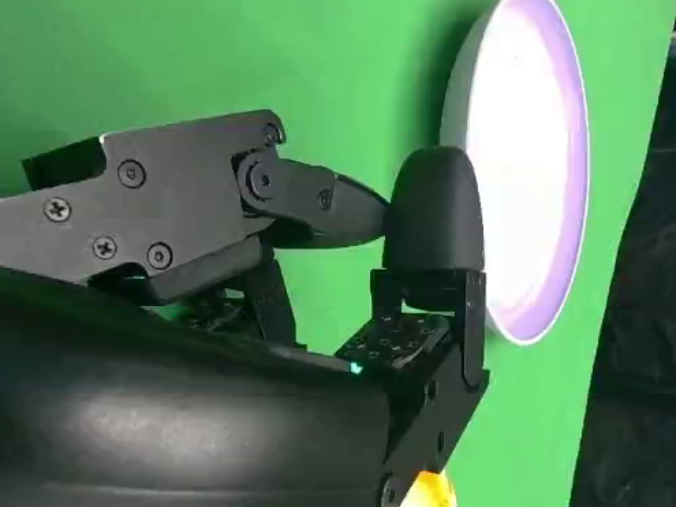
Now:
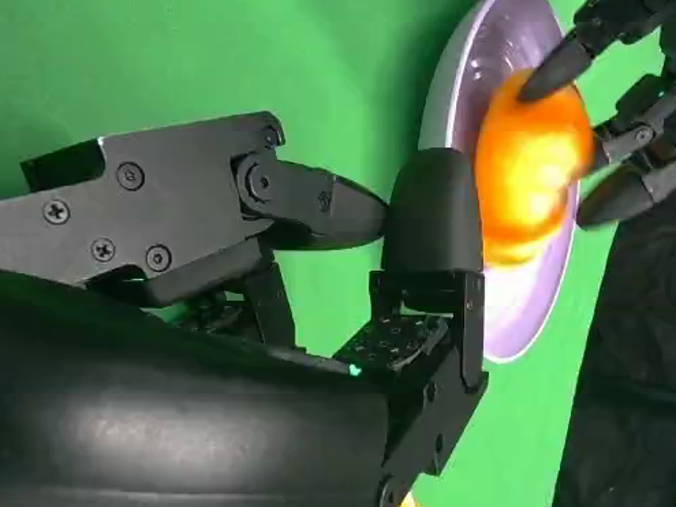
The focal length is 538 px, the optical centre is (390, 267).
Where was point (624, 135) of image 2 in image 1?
moved
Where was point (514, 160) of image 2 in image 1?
moved
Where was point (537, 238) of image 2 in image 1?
moved
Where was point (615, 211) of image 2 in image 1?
moved
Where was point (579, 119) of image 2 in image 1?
moved
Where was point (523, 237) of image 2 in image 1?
moved
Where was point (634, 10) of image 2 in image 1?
moved
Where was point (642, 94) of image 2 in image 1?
moved
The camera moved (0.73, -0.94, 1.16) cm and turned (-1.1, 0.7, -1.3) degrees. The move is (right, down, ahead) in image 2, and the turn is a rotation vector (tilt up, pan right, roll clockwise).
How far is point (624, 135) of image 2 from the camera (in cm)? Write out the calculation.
Match in image 1: it moved, so can't triangulate
Depth by eye ≈ 24.1 cm
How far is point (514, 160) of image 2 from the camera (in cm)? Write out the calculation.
Match in image 1: it moved, so can't triangulate
Depth by eye ≈ 23.7 cm
